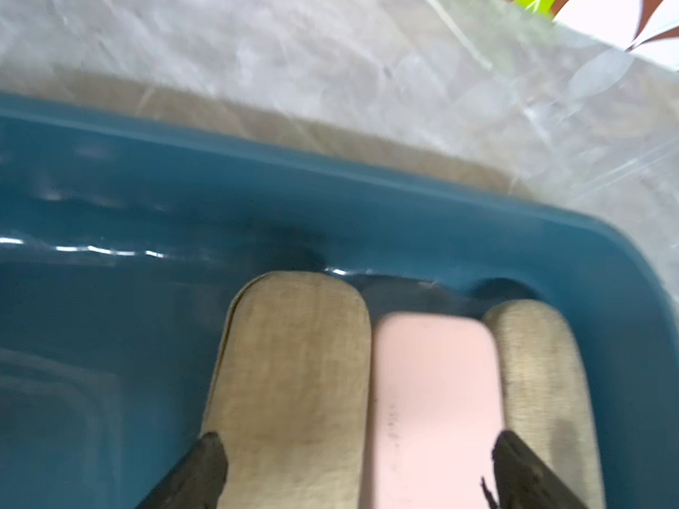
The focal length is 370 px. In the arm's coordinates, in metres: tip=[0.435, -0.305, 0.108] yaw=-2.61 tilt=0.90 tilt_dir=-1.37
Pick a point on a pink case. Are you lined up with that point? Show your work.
Pink case: at (435, 415)
Where the gripper would land if lowered vertically: (310, 438)
Gap right in the picture ≈ 0.058 m
Gap up in the picture ≈ 0.005 m
Picture right, in the arm's axes = (cos(yaw), sin(yaw)) = (cos(-2.61), sin(-2.61)) = (-0.862, -0.507)
Picture up, in the arm's axes = (-sin(yaw), cos(yaw)) = (0.507, -0.862)
Move = gap right × picture right + gap up × picture up = 0.058 × (-0.862, -0.507) + 0.005 × (0.507, -0.862) = (-0.047, -0.034) m
New position = tip + move = (0.435, -0.305) + (-0.047, -0.034) = (0.388, -0.339) m
Length of the move = √((-0.047)² + (-0.034)²) = 0.058 m
Lined up (within 0.02 m)? 0.058 ≥ 0.02, so no
